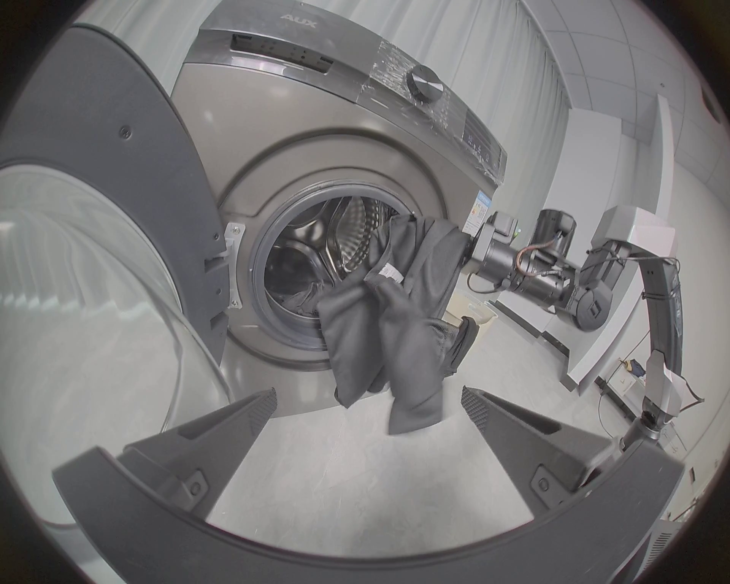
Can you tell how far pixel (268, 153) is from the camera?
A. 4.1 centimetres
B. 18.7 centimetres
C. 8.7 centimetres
B
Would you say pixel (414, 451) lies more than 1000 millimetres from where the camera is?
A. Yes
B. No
B
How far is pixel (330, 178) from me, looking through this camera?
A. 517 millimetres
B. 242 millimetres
B
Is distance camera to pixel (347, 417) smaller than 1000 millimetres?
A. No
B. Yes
B
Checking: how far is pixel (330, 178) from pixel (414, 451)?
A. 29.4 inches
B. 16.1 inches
A
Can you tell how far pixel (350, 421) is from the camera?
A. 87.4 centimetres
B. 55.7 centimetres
B
